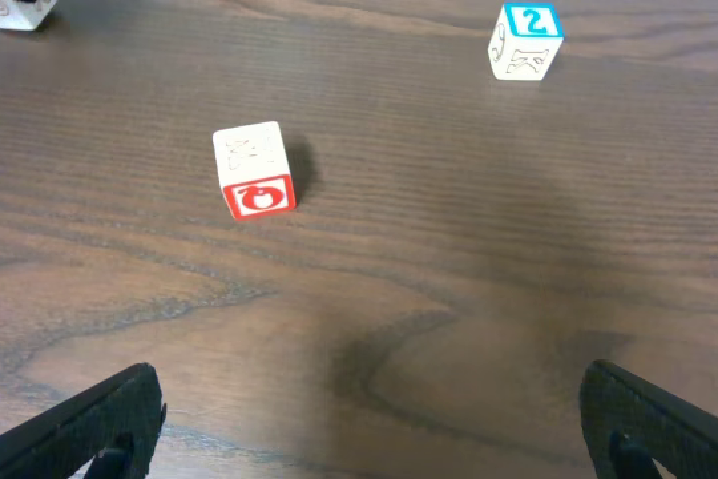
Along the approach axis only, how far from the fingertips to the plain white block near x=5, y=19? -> about 0.202 m
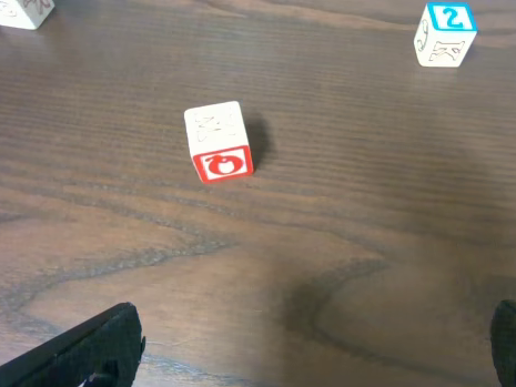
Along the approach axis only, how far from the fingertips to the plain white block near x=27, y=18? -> about 0.203 m
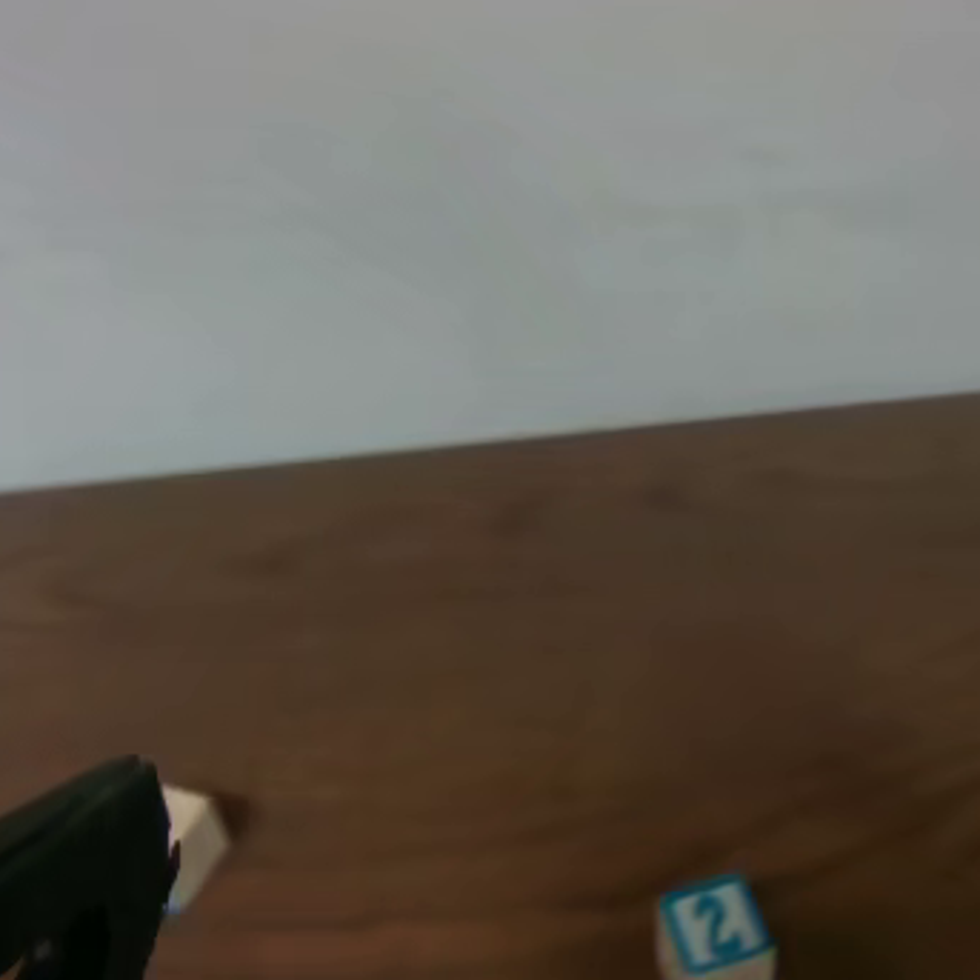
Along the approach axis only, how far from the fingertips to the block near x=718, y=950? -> about 0.132 m
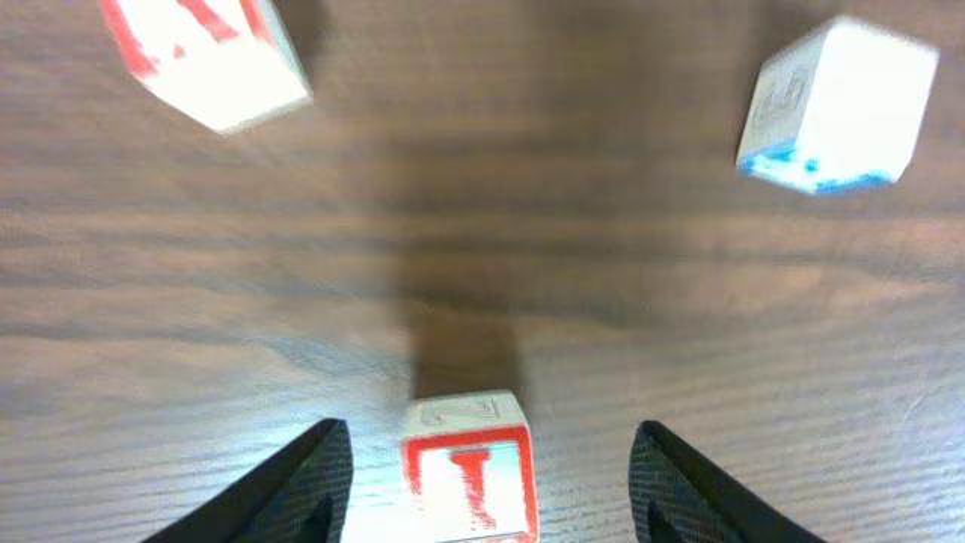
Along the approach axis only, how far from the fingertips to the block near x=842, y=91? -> about 0.056 m
